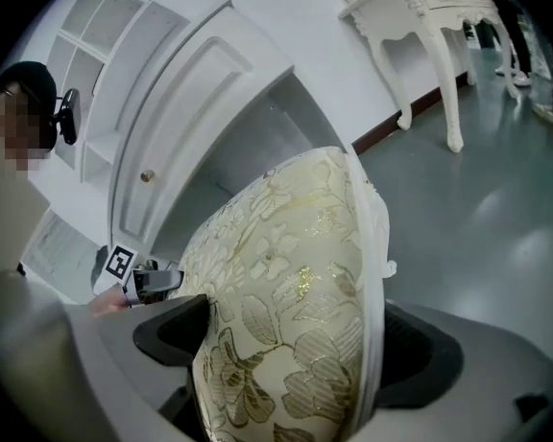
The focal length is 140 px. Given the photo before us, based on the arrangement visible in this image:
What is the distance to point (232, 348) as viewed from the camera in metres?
0.064

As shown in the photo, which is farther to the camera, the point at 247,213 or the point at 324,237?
the point at 247,213

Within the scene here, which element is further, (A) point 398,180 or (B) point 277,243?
(A) point 398,180

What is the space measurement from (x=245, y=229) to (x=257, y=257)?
0.029 meters

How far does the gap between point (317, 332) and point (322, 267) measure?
0.090ft

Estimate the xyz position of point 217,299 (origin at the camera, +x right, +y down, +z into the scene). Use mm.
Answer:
(-41, 54, 89)

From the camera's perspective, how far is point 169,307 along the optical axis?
61mm

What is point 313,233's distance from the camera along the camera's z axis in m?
0.072

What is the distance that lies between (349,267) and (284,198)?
0.196ft

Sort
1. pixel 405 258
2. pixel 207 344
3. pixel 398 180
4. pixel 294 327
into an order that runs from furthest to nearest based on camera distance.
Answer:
pixel 398 180 → pixel 405 258 → pixel 207 344 → pixel 294 327

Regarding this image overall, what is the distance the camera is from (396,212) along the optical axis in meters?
0.444

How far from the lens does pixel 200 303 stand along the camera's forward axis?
0.080 m

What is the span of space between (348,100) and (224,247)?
0.671 m

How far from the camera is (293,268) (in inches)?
2.66

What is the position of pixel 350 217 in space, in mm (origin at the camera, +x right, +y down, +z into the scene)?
(41, -2, 74)

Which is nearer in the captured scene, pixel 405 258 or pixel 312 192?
pixel 312 192

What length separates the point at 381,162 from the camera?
22.62 inches

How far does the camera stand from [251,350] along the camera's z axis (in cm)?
5.8

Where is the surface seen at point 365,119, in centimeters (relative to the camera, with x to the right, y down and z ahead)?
(37.9, -44.9, 49.3)

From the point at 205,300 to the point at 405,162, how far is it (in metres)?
0.796

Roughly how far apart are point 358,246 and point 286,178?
69 mm

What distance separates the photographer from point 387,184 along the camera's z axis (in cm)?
51.6

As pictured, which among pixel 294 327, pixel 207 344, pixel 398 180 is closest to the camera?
pixel 294 327
